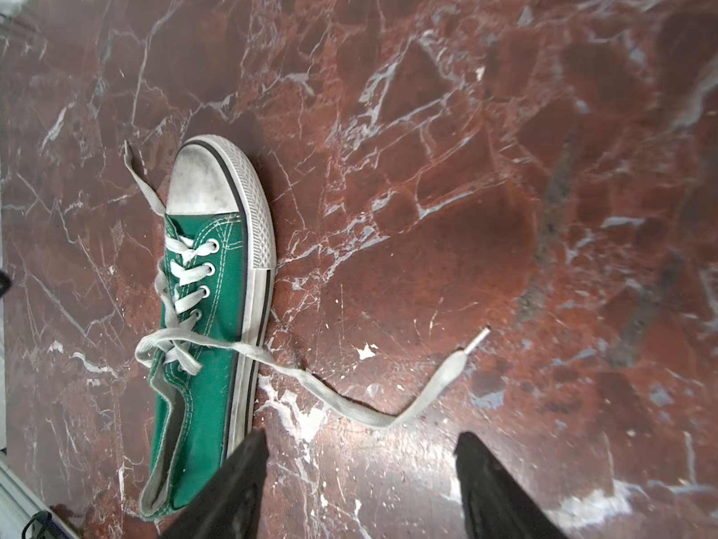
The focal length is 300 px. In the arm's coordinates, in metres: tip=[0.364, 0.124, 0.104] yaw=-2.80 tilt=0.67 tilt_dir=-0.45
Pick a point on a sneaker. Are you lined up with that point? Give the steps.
Sneaker: at (202, 356)
Spot straight below the gripper: (434, 360)
Error right in the picture ≈ -0.162 m
Error up in the picture ≈ -0.008 m
Picture right, in the arm's axes = (cos(yaw), sin(yaw)) = (cos(-2.80), sin(-2.80)) = (-0.942, -0.335)
Picture up, in the arm's axes = (-sin(yaw), cos(yaw)) = (0.335, -0.942)
Move = error right × picture right + error up × picture up = -0.162 × (-0.942, -0.335) + (-0.008) × (0.335, -0.942) = (0.150, 0.062) m
New position = tip + move = (0.364, 0.124) + (0.150, 0.062) = (0.514, 0.186) m
Distance to move = √(0.150² + 0.062²) = 0.162 m
Lined up (within 0.02 m)? 0.162 ≥ 0.02, so no
